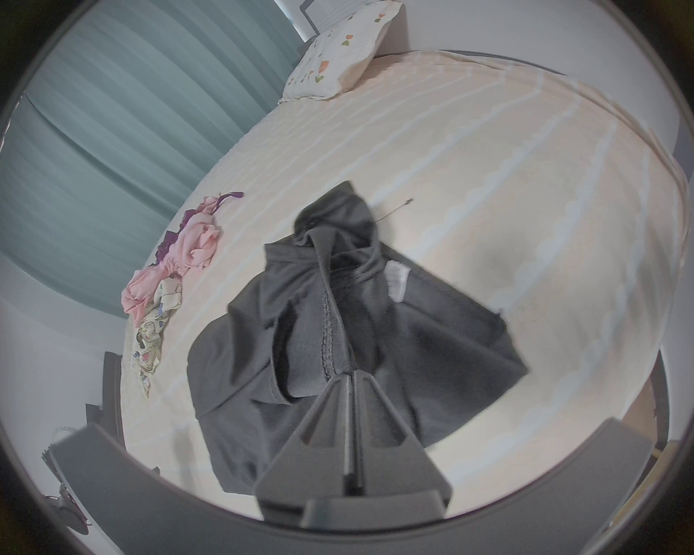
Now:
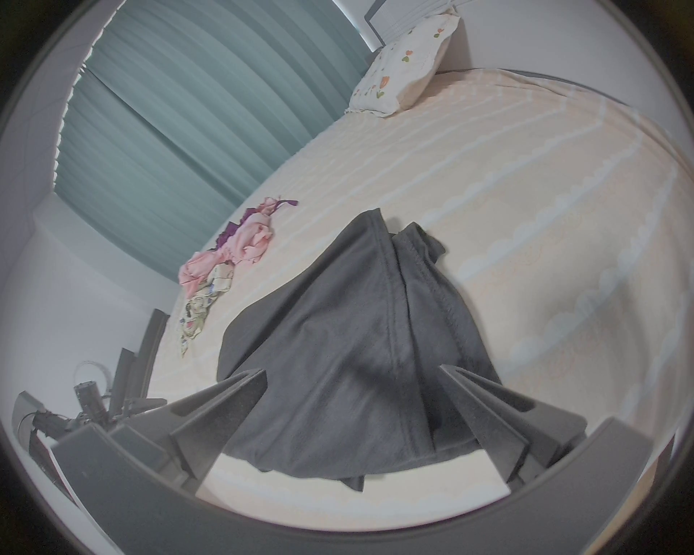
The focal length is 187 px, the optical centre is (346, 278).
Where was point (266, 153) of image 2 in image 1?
[197, 155]
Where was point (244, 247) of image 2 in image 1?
[190, 251]
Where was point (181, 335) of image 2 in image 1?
[139, 372]
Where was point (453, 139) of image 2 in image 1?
[404, 111]
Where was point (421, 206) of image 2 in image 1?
[387, 171]
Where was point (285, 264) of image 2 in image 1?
[244, 257]
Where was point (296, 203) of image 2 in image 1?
[242, 194]
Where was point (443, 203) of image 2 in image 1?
[411, 165]
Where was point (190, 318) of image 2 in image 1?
[144, 349]
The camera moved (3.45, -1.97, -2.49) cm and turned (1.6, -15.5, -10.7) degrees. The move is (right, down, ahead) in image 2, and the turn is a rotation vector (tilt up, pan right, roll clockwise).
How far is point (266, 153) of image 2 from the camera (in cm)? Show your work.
In image 1: (197, 155)
Lens distortion: too large to triangulate
Depth by eye: about 124.4 cm
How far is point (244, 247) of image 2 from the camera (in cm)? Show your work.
In image 1: (190, 251)
Lens distortion: too large to triangulate
Depth by eye: about 39.9 cm
